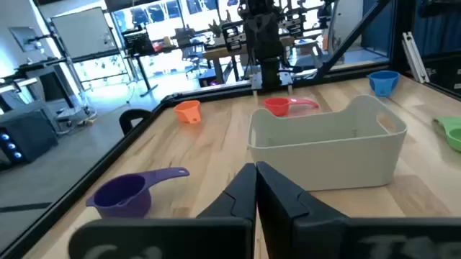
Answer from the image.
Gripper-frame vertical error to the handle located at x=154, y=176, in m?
0.130 metres down

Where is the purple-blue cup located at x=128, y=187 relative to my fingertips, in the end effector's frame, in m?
0.175 metres to the left; 0.153 metres down; 0.218 metres forward

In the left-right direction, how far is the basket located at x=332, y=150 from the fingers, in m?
0.110 metres to the right

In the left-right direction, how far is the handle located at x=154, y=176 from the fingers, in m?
0.130 metres to the left

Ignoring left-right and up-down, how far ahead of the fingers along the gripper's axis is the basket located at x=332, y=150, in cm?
16.2 centimetres

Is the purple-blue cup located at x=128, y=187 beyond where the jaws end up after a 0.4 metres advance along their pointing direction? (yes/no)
no

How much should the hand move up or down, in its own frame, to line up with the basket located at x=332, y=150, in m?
0.062 metres down

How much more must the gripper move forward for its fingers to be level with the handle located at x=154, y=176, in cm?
21.3 centimetres

